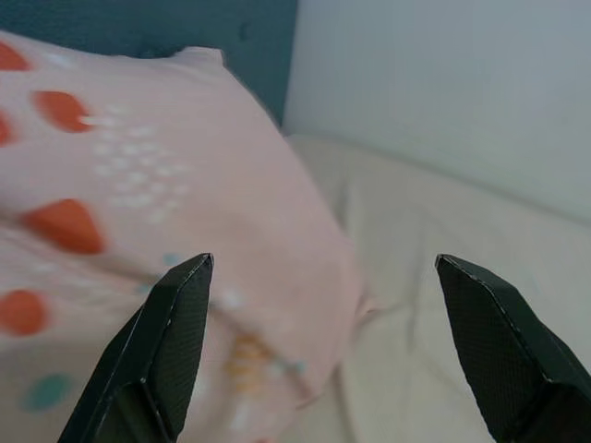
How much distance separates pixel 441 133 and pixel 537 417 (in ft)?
2.675

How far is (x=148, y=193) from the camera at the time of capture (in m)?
0.206

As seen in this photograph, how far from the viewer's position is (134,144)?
210mm

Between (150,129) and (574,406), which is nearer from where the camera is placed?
(574,406)

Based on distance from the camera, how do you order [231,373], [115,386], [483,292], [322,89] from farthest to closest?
[322,89]
[231,373]
[483,292]
[115,386]

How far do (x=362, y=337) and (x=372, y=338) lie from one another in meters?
0.019

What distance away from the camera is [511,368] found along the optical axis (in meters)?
0.075

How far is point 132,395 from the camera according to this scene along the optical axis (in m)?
0.067

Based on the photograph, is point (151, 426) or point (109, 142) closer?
point (151, 426)

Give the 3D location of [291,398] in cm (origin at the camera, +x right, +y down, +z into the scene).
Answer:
(-0.3, 14.1, 29.4)

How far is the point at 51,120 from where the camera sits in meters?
0.177

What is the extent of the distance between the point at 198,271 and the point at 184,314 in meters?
0.017

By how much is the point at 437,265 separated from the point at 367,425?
26.6 cm

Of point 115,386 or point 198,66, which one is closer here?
point 115,386

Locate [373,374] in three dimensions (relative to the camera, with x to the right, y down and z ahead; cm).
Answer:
(7.7, 15.2, 36.4)

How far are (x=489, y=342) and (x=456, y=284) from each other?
2.1cm

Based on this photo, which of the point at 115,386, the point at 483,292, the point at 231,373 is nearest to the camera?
the point at 115,386

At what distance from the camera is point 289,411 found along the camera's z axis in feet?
0.948

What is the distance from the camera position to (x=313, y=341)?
1.086 ft

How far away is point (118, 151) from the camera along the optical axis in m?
0.200

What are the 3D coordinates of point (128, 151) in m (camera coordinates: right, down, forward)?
(-0.091, -0.036, 0.205)

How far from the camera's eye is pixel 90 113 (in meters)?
0.196

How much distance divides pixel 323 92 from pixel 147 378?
0.828 metres
